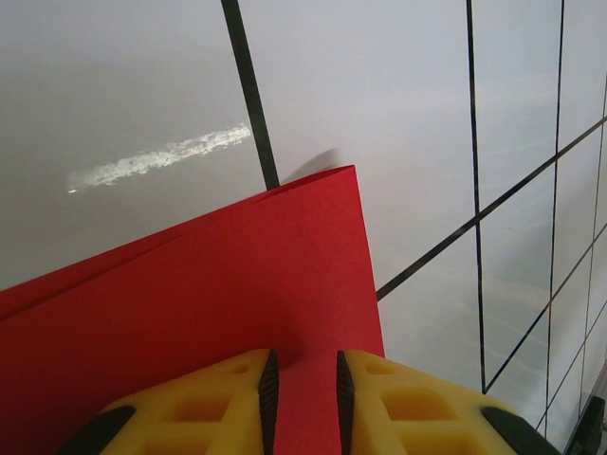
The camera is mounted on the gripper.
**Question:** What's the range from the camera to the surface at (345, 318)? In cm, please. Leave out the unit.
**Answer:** 10.7

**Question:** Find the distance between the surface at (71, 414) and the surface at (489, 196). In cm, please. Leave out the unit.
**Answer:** 16.6

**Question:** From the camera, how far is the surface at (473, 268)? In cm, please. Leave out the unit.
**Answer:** 16.6

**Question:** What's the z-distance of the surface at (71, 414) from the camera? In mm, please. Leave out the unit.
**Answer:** 65

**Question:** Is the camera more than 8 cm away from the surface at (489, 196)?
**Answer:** Yes

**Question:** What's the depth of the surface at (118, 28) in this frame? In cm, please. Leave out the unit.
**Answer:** 6.3

